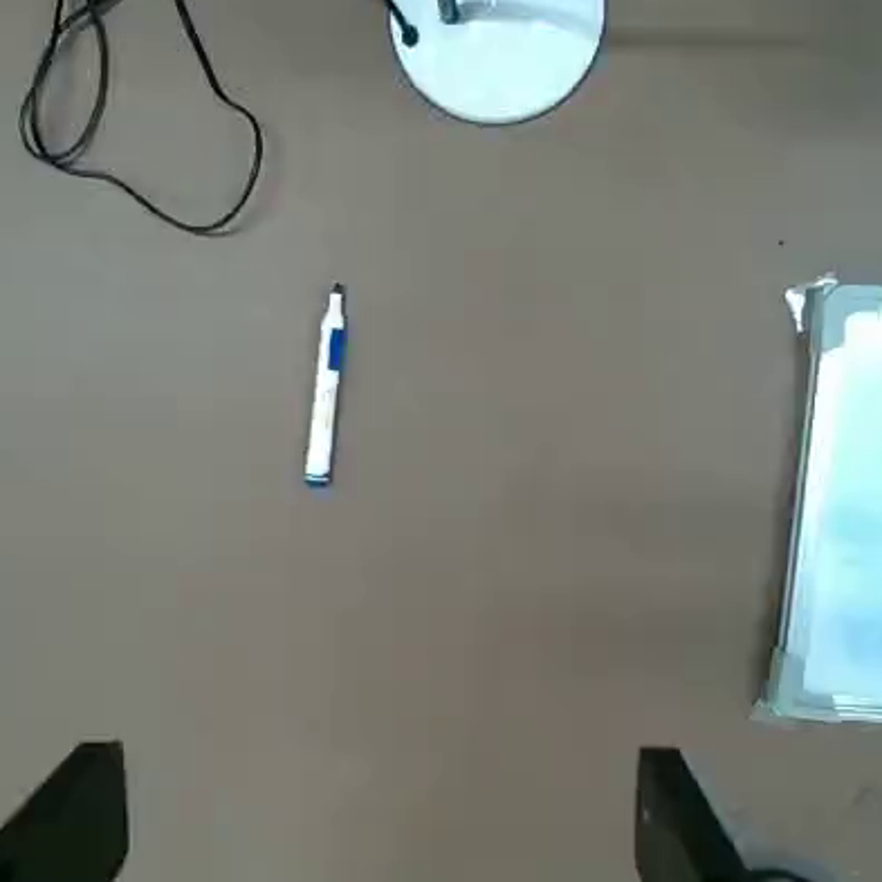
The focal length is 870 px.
Prompt: In the wrist camera, up or down from the end effector centerline, how far is the marker (centimeters)? Return JSON. Count down as positive.
Response: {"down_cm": -5.4}

Prompt: What is the depth value of the marker (centimeters)? Return JSON.
Response: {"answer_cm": 58.7}

Prompt: How far is the marker displaced sideways from the gripper fingers (centimeters)? Return JSON. Use signs: + is right.
Response: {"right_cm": -7.2}

